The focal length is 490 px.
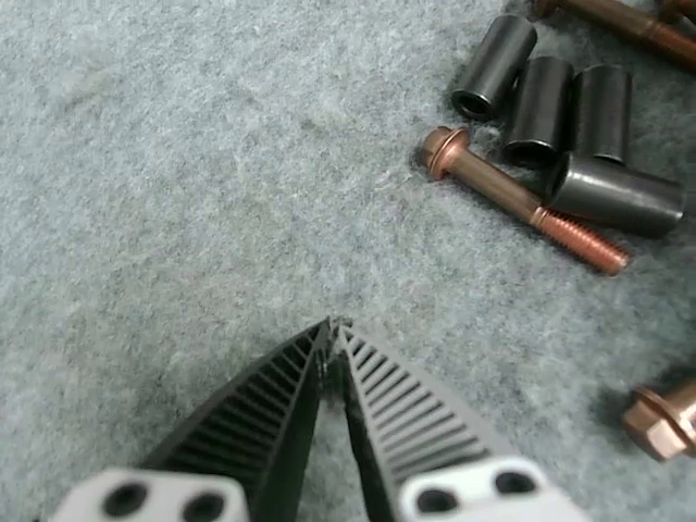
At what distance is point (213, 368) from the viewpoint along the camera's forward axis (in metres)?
0.18

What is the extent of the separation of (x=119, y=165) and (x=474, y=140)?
0.16 meters

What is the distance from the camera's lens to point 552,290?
0.15 metres

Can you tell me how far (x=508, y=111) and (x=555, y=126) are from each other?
0.02 m

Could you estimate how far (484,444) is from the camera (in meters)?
0.09

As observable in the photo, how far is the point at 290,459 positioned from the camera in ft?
0.32

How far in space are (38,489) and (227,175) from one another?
14.3cm

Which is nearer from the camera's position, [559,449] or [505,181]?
[559,449]

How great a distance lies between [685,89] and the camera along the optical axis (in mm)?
159

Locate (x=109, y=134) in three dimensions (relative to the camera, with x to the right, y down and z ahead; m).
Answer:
(-0.118, -0.064, 0.244)

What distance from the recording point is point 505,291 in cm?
15.6

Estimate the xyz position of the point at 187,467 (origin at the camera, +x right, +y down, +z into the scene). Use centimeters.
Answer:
(-2.7, 3.4, 8.3)

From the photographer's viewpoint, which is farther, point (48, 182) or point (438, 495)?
point (48, 182)

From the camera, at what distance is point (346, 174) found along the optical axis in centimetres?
19.1

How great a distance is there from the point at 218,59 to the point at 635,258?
199 millimetres

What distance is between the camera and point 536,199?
6.06 inches

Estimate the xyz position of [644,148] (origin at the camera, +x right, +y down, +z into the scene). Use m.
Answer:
(0.095, -0.036, 0.157)

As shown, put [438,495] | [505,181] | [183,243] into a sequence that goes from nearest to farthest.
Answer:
[438,495] < [505,181] < [183,243]

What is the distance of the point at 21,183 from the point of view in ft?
0.83

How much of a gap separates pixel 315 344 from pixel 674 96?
141 millimetres

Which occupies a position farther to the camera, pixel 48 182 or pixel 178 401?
pixel 48 182

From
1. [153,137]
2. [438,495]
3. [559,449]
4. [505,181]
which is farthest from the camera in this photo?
[153,137]
